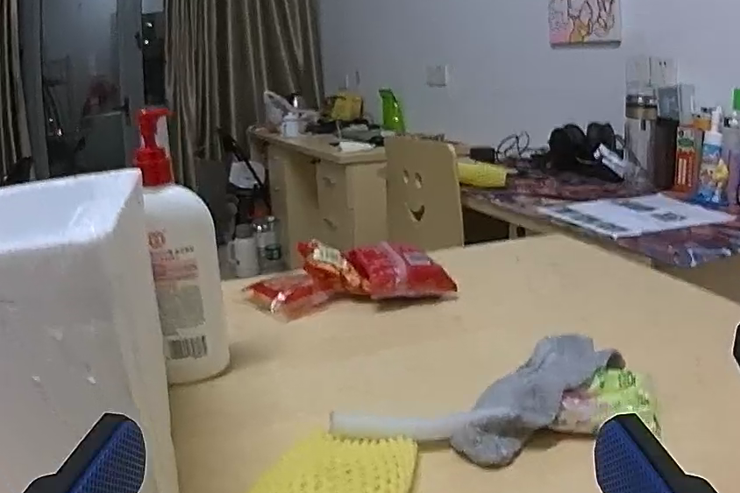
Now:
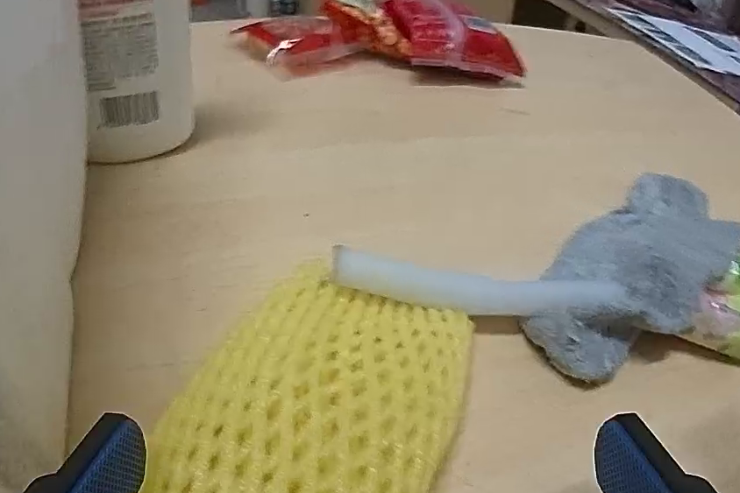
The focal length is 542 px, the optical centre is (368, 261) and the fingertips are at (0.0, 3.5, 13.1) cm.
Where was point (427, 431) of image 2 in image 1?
out of view
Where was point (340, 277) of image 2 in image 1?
[334, 429]
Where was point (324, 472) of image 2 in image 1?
out of view
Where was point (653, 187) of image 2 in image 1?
[547, 345]
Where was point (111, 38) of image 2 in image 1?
[173, 301]
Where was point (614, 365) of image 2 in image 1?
[509, 452]
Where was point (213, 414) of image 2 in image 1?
out of view
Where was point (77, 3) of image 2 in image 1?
[153, 278]
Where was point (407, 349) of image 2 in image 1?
[376, 462]
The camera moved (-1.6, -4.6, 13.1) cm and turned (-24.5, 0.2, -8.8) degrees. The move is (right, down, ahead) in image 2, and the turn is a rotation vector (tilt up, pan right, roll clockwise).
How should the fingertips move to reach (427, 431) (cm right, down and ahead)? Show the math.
Same point in image 1: out of view, so can't triangulate
Estimated depth: about 14.0 cm
Right of the camera: about 1.6 cm
Down from the camera: about 4.6 cm
Offset = (right, down, depth) - fingertips = (1.6, 4.6, 14.0) - (0.0, 3.5, 13.1) = (1.6, 1.1, 0.9) cm
Between the fingers? maybe
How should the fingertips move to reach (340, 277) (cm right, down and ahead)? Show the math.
Same point in image 1: (334, 429)
Lens distortion: too large to triangulate
Estimated depth: about 17.6 cm
Right of the camera = (x - centre x) * depth / focal length = (340 - 368) * 17.6 / 542 = -0.9 cm
Down from the camera = (y - centre y) * depth / focal length = (277 - 261) * 17.6 / 542 = 0.5 cm
Offset = (right, down, depth) - fingertips = (-0.9, 0.5, 17.6) - (0.0, 3.5, 13.1) = (-0.9, -3.0, 4.5) cm
Between the fingers? no
